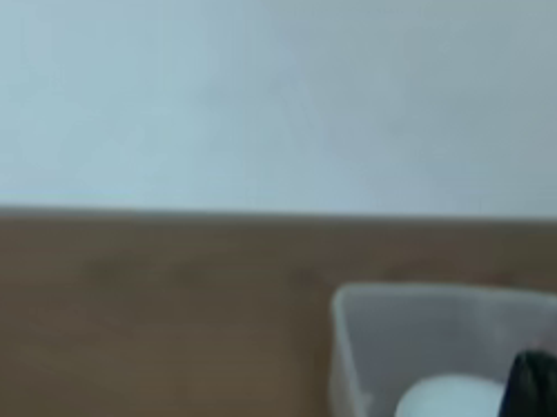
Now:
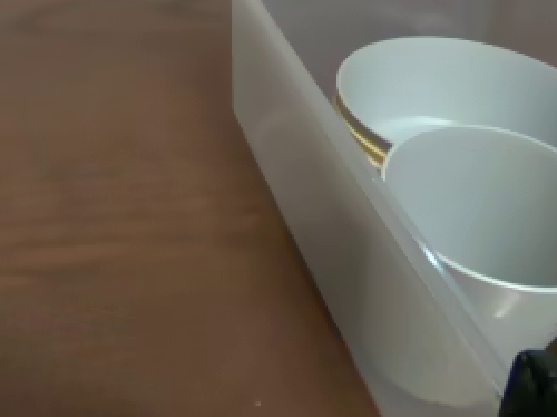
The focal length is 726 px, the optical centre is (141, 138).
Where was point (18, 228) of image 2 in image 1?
out of view
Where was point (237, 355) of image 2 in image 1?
out of view
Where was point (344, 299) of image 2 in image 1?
out of view
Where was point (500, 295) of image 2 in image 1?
out of view
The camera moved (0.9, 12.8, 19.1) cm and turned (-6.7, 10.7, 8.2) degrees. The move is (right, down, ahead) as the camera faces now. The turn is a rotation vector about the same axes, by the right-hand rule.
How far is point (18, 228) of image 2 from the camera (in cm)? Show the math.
Match in image 1: out of view, so can't triangulate
Depth ≈ 35.6 cm
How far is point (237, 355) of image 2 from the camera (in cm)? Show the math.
Match in image 1: out of view, so can't triangulate
Depth ≈ 29.6 cm
